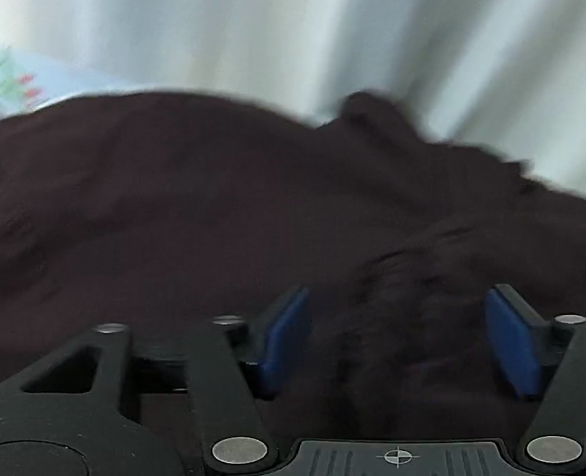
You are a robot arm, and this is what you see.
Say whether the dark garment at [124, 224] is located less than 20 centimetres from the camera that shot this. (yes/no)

no

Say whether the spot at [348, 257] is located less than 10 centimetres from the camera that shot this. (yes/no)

no

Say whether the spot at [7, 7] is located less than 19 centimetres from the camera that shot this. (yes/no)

no

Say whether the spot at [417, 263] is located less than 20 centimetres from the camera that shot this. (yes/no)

no

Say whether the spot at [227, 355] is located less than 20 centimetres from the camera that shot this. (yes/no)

yes

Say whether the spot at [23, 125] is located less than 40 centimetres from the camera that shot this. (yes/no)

yes

